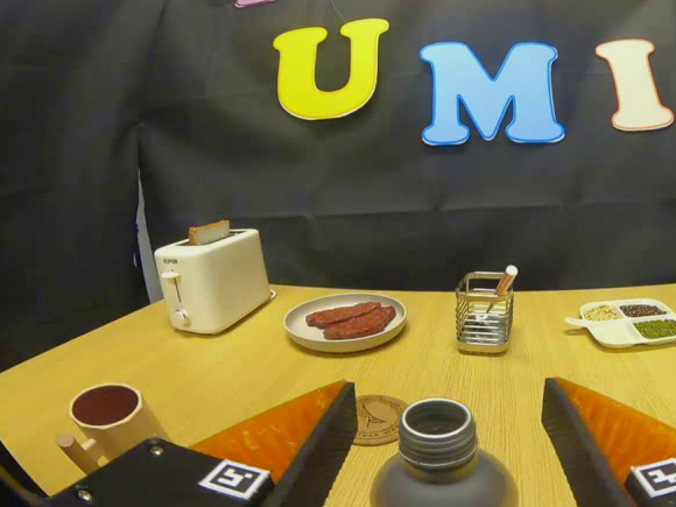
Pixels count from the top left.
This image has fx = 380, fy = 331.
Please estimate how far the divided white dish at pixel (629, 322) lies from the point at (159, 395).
64.9 cm
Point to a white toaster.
(211, 277)
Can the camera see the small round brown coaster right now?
Yes
